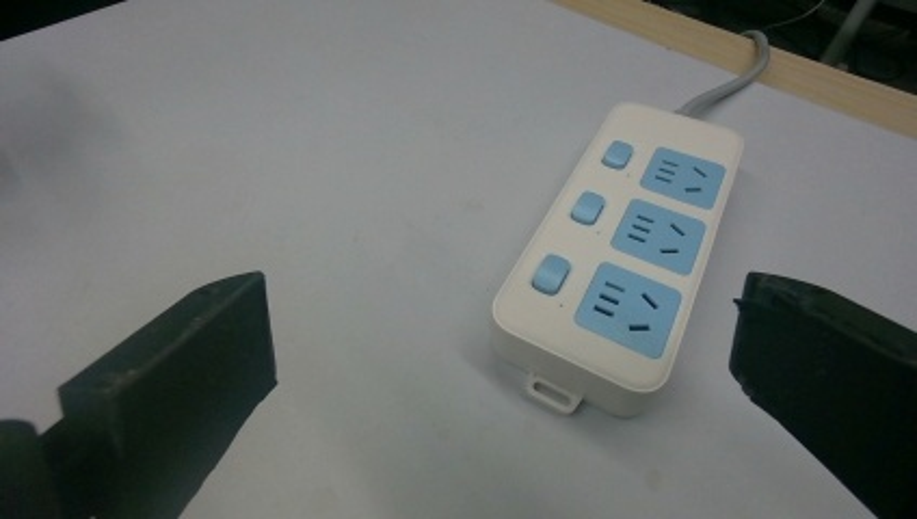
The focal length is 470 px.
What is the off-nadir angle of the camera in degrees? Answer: ~37 degrees.
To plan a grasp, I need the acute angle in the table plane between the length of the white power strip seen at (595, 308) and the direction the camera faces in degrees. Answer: ~33 degrees.
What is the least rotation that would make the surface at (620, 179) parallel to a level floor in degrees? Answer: ~1 degree.
